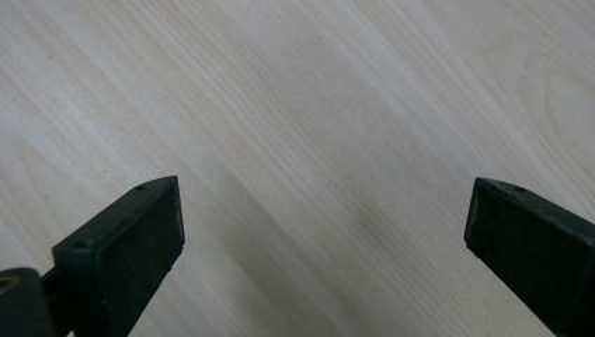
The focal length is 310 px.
Input: Could you estimate how far the bench at <316, 141> is from the camera? Roughly is fine. Answer in a sentence.
Output: In this image, the depth of the bench at <316, 141> is roughly 5 in.
Input: Give the depth of the surface at <219, 153> relative to the camera. Roughly is fine. Answer in a sentence.
Output: The estimated depth of the surface at <219, 153> from the camera is 5 in.
Input: What's the distance to the surface at <517, 18> from the camera position? Roughly is fine. Answer in a sentence.
Output: The camera sees the surface at <517, 18> at a depth of 6 in.
